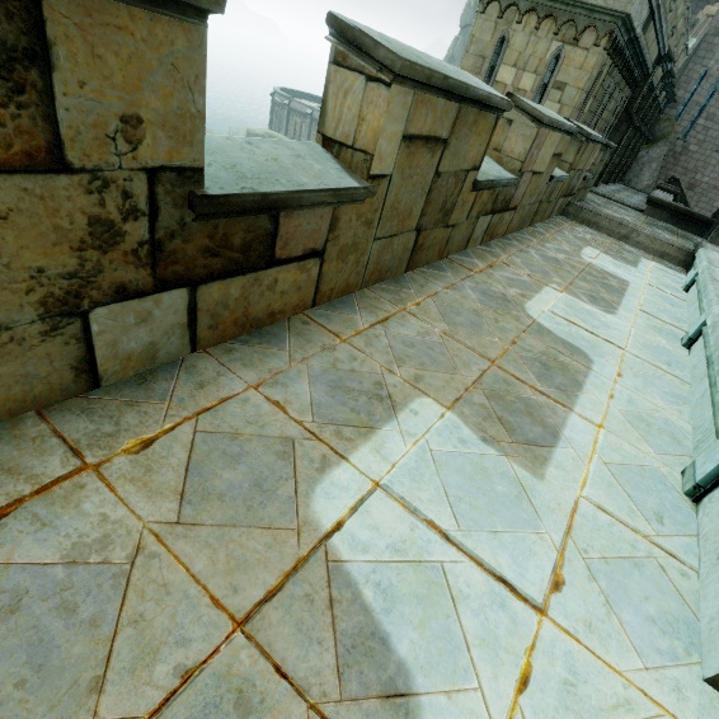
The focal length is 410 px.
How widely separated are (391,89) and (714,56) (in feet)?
109

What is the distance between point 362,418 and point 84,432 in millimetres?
1451

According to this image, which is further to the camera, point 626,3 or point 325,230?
point 626,3

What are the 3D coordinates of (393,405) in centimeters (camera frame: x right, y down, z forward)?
(23, 32, 273)

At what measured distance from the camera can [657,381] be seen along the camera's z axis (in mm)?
4080

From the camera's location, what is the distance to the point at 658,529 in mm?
2396

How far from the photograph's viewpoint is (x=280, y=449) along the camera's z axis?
2.21 metres

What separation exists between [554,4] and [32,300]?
523 inches

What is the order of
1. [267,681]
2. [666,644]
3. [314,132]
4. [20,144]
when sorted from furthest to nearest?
[314,132] → [666,644] → [20,144] → [267,681]

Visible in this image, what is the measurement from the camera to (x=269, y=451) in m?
2.18

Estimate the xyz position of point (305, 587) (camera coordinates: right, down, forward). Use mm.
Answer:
(-223, 955, 1674)

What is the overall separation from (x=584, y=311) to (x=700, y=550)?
3422 mm

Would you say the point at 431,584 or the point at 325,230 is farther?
the point at 325,230

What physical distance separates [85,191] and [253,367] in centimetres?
129

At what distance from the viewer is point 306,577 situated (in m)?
1.71

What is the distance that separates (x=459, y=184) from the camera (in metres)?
4.52

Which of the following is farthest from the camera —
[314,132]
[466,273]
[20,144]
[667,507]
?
[314,132]

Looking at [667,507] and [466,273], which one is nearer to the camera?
[667,507]

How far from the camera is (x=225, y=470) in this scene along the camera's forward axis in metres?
2.02

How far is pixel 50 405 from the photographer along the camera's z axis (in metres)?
2.08

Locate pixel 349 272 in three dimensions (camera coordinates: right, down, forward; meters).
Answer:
(-0.08, -0.77, 3.67)

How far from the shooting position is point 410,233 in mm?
4206

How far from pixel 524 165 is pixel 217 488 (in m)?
6.12
